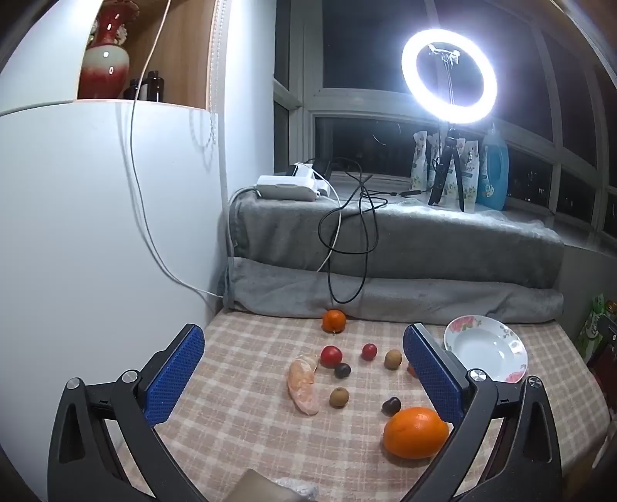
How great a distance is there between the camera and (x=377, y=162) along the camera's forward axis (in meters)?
1.092

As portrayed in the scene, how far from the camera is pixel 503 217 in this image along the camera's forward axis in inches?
16.13

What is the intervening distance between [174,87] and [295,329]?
568 millimetres

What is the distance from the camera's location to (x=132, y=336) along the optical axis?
0.244 m

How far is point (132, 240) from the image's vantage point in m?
0.248

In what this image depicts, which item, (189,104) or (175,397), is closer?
(175,397)

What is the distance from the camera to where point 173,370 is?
0.074 metres

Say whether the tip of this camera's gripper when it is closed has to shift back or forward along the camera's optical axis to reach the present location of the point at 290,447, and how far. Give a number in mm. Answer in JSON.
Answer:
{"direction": "forward", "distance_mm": 79}

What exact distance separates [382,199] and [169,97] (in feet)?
1.717

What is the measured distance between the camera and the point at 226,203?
47.1 cm

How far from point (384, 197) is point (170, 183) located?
47.2 cm

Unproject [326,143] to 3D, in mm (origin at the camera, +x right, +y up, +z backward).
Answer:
(114, 575, -1110)

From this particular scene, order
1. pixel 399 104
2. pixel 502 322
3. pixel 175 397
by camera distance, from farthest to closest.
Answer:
1. pixel 399 104
2. pixel 502 322
3. pixel 175 397

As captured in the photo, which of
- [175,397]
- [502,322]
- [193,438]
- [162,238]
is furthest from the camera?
[502,322]

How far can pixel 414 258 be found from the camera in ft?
1.395

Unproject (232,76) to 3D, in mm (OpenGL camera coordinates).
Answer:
(-154, 389, -388)

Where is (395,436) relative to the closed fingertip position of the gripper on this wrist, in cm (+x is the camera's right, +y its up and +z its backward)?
(9.5, -15.2, -5.1)

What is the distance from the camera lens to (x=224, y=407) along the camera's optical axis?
10.12 inches

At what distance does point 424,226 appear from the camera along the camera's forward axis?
398 millimetres

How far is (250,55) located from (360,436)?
788mm

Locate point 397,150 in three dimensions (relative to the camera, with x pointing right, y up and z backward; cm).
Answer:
(46.5, 52.5, -103.6)

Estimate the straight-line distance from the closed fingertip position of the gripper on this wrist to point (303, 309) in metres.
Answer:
0.318

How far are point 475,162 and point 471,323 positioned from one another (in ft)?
1.946

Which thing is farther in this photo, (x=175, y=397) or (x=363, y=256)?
(x=363, y=256)

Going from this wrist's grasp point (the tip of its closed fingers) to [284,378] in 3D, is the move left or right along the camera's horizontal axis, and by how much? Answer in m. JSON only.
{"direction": "left", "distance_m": 0.027}

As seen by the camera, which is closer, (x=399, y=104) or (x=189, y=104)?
(x=189, y=104)

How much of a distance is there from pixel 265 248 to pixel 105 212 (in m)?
0.323
